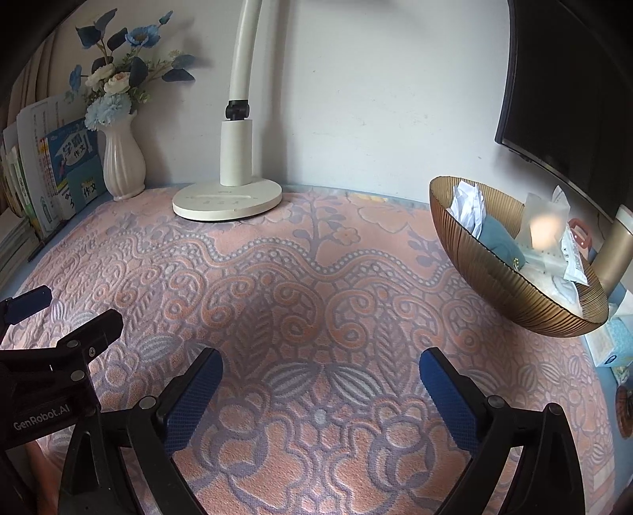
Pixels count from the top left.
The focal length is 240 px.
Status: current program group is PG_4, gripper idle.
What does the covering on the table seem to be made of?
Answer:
Woven or textured fabric
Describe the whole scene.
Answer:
A table with a patterned cloth stands against a pale wall, with black gripper arms reaching in from the bottom of the view. Books, a vase of flowers and the base of a lamp are along the back and left. On the right are a bowl holding several items and a dark screen.
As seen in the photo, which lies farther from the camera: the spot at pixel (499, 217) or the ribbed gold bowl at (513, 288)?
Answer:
The spot at pixel (499, 217)
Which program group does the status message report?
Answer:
PG_4
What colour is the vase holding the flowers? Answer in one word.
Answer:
White
